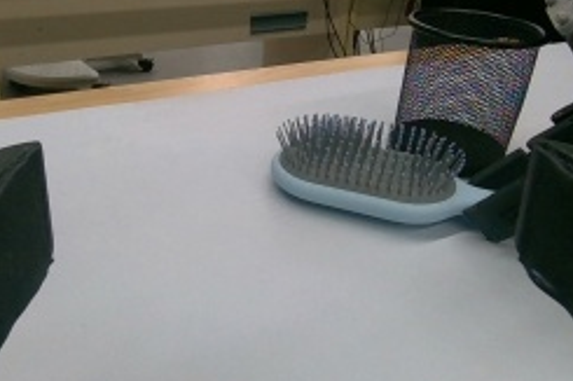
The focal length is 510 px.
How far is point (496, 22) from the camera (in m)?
0.37
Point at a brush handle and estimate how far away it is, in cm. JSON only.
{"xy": [408, 213], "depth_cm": 29.2}
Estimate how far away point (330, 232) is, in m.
0.29
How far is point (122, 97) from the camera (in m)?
0.53
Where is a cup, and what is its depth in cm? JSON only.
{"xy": [473, 47], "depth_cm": 31.1}
